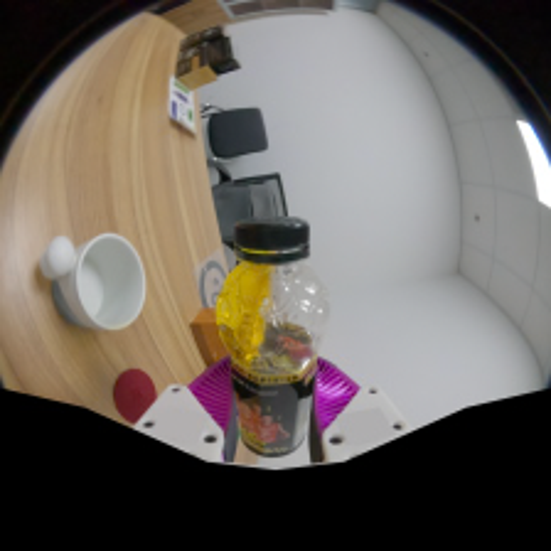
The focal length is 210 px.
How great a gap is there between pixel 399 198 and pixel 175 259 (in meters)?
1.79

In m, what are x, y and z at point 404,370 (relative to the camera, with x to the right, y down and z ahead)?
(0.690, 0.518, 0.921)

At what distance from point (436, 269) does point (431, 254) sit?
185mm

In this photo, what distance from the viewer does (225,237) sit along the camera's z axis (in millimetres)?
1141

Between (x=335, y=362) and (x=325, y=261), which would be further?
(x=325, y=261)

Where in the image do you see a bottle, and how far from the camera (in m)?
(271, 325), 0.087 m

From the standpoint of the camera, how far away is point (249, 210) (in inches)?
44.86

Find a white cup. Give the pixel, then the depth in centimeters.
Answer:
[104,276], 18.8 centimeters

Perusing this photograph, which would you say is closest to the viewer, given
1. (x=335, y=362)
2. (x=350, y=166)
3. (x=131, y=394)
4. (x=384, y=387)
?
(x=131, y=394)

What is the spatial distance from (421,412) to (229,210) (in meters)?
1.43

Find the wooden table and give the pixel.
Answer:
(124,148)

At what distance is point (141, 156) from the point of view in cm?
28.2

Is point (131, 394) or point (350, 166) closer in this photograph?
point (131, 394)

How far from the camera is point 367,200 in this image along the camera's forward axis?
5.104ft

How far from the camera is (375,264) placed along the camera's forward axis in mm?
1745

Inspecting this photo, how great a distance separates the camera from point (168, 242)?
374 mm

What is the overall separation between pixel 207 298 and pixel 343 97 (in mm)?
1829

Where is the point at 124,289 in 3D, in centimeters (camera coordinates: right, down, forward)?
(-16.7, 1.6, 19.1)

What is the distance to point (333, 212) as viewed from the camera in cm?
161.6

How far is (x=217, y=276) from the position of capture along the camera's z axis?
584mm
